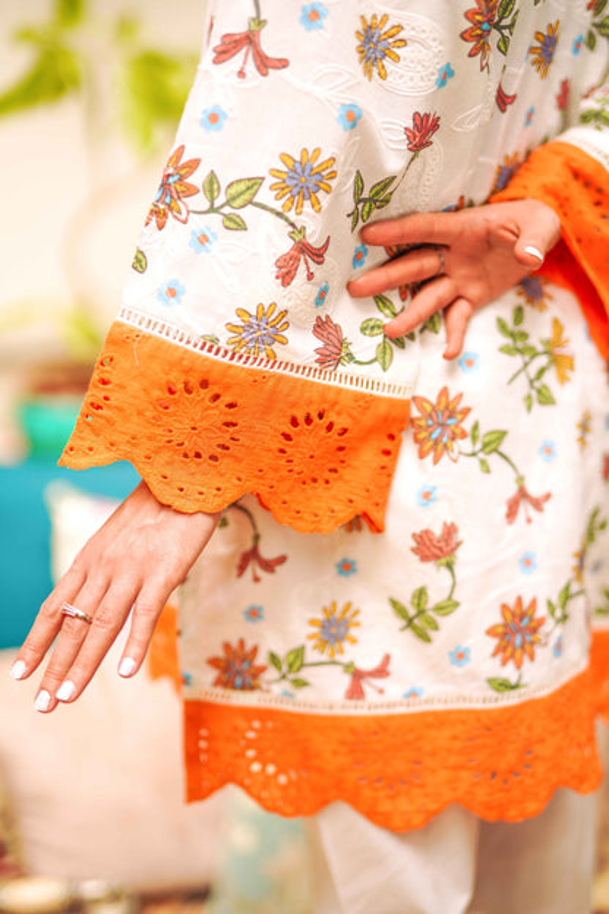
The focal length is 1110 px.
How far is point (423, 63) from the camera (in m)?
0.875
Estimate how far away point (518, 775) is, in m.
1.015
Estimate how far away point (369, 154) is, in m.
0.884
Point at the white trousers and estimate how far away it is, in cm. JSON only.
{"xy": [454, 863], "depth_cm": 103.4}
